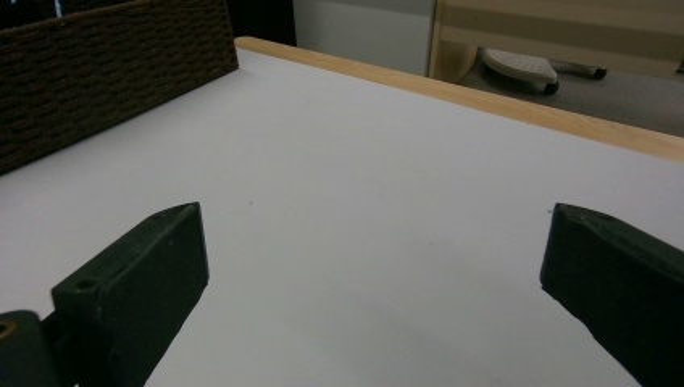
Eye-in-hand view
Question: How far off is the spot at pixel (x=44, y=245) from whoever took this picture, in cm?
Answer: 28.7 centimetres

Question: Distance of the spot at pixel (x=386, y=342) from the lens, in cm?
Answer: 21.3 centimetres

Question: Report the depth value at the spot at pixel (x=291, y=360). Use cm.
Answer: 20.8 centimetres

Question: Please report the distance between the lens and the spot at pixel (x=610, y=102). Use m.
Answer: 1.510 metres

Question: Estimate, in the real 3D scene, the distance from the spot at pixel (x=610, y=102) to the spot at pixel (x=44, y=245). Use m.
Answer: 1.919 metres

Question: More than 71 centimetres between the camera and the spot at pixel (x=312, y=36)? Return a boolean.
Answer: true

